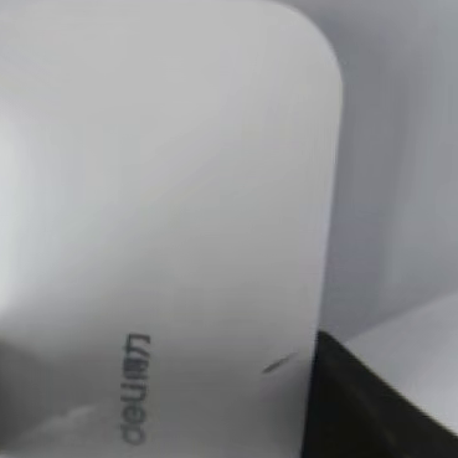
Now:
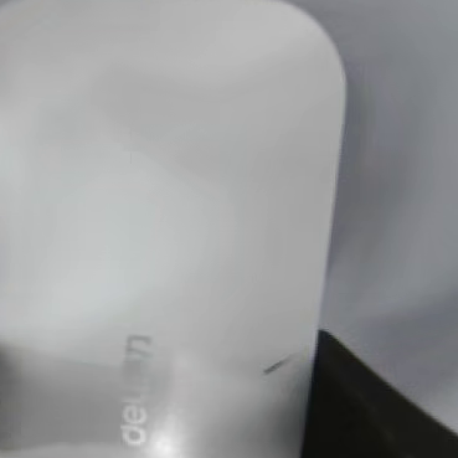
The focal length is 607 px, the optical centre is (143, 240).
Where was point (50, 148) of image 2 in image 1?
out of view
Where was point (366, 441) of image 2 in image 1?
on the gripper
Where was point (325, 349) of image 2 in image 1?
on the gripper
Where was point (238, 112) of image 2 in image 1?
out of view
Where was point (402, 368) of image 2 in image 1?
out of view
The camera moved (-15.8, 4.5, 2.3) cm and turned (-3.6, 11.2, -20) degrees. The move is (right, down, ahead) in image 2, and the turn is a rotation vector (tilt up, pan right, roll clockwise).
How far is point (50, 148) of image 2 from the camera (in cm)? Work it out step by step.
Same point in image 1: out of view, so can't triangulate
Depth by eye ≈ 9.8 cm
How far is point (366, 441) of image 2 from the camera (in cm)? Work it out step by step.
Same point in image 1: it moves with the camera, so can't triangulate
Depth by eye ≈ 8.6 cm
